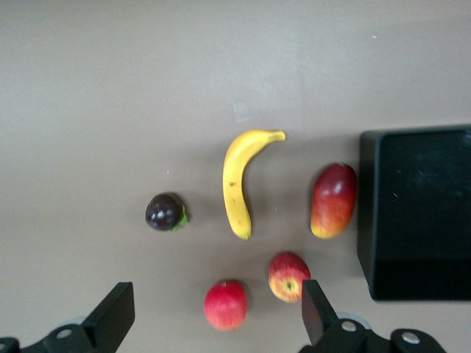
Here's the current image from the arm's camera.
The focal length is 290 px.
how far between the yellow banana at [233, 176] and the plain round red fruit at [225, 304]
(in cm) Around 21.7 centimetres.
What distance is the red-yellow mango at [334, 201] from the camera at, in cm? I'd say 40.7 centimetres.
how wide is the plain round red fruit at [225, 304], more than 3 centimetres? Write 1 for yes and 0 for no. 1
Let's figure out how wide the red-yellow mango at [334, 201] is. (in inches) 2.4 inches wide.
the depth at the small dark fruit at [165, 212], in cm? Around 45.2 centimetres.
